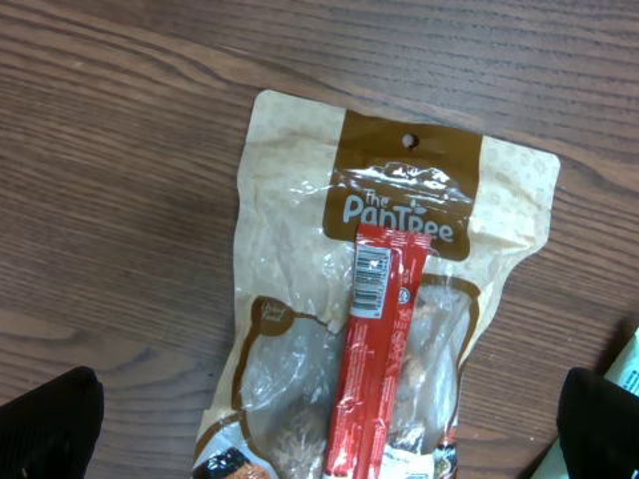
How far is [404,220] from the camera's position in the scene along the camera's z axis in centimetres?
20.0

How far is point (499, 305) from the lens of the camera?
0.233 m

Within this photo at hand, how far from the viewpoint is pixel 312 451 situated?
21.5cm

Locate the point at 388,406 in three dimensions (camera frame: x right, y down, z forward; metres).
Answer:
(0.033, 0.081, 0.207)

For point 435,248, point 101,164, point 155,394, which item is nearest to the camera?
point 435,248

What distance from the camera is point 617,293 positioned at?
0.230 meters

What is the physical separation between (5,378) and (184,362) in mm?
105

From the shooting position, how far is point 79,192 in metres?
0.224

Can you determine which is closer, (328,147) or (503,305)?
(328,147)

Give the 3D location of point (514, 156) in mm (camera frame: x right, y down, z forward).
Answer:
(97, -41, 214)

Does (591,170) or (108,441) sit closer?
(591,170)

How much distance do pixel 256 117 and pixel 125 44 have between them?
7.2cm

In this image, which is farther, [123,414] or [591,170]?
[123,414]

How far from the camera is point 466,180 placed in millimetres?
205

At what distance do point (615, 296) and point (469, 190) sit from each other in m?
0.107

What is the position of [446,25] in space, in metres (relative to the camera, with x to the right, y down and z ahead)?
(0.061, -0.102, 0.205)

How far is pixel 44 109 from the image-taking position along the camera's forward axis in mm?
216

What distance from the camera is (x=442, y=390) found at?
223 millimetres

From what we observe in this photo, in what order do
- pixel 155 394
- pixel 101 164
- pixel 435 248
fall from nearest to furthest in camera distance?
pixel 435 248 < pixel 101 164 < pixel 155 394

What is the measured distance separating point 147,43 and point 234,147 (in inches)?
2.53

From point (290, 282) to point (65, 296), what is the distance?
0.127 m

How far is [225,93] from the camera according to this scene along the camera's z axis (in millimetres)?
213

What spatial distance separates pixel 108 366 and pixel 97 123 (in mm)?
133
